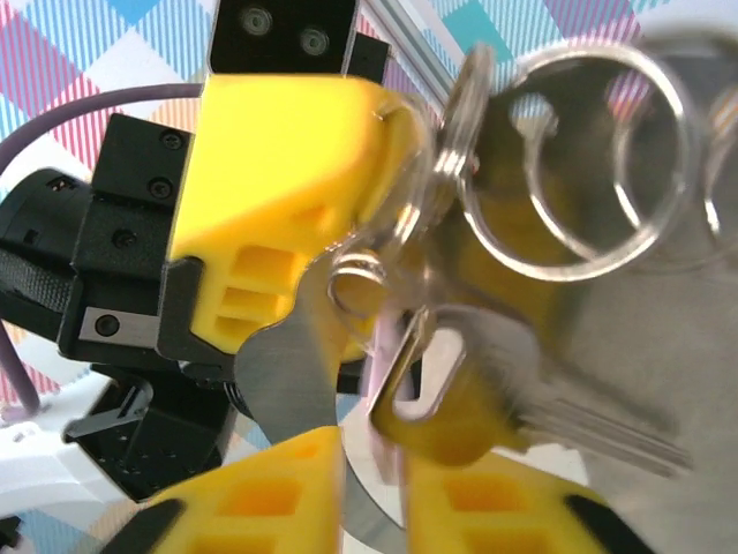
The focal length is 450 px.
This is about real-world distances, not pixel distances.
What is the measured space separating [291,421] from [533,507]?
0.062m

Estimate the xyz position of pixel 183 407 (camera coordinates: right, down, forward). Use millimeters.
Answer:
(-83, 60, 210)

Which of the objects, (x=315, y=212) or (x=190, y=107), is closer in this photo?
(x=315, y=212)

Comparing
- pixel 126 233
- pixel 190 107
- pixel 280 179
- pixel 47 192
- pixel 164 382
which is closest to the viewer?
pixel 280 179

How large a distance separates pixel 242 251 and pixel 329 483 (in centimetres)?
3.8

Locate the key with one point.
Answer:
[507, 398]

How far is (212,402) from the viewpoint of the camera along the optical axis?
0.726 ft

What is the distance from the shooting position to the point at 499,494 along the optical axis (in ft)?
0.228

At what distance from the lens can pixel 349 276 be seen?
0.223 feet

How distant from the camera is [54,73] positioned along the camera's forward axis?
0.569m

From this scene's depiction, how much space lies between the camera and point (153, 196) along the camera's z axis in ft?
0.399

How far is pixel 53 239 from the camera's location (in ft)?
0.572

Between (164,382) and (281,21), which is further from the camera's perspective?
(164,382)

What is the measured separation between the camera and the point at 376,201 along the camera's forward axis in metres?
0.062

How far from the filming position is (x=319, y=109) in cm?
6.3

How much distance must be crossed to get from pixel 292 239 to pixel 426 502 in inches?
1.63

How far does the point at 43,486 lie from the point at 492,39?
0.630 m

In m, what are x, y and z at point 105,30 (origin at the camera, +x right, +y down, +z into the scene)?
(-0.332, -0.319, 0.577)
